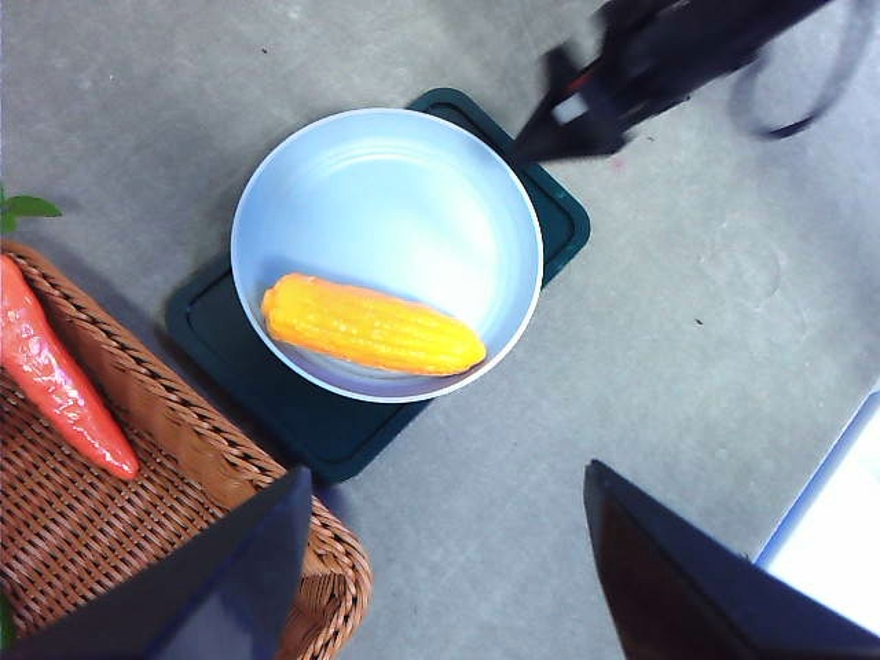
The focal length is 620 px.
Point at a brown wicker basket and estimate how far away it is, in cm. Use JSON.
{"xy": [96, 536], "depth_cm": 35.5}
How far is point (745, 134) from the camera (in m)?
0.513
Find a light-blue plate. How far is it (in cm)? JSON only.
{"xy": [399, 191], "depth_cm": 44.9}
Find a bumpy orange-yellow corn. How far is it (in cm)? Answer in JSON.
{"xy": [373, 325], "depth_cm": 38.3}
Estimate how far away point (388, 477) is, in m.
0.399
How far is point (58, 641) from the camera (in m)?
0.069
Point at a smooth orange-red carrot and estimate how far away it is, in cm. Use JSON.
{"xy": [54, 385], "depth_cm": 33.7}
